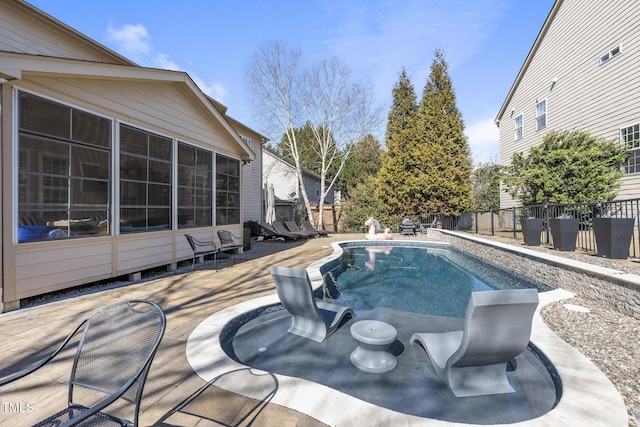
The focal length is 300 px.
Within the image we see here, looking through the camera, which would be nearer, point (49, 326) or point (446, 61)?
point (49, 326)

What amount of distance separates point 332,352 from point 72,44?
8940 mm

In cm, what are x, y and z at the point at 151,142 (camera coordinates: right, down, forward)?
(-391, -165, 692)

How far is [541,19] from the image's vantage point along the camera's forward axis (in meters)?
14.4

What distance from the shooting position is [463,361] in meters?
2.63

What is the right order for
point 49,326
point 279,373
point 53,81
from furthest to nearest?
point 53,81, point 49,326, point 279,373

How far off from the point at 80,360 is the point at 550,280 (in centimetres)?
771

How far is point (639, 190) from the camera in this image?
390 inches

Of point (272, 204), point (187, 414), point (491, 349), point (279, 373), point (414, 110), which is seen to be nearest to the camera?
point (187, 414)

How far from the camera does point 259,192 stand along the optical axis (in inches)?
666

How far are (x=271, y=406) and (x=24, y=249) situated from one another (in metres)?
4.73

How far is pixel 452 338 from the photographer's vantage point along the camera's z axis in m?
3.23

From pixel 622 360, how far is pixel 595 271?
2.49 m

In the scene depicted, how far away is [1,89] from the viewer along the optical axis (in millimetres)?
4176

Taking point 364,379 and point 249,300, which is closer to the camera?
point 364,379

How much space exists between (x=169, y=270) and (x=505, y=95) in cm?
2031

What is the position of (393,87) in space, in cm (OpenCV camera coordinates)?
(485, -832, 1969)

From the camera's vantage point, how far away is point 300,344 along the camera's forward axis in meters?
3.73

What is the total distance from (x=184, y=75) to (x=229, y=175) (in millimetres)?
3493

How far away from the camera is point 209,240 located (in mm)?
8727

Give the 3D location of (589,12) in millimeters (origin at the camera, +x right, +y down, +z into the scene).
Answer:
(10651, -7944, 11789)

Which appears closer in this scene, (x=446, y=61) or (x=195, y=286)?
(x=195, y=286)

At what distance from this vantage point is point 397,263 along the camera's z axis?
9469 millimetres
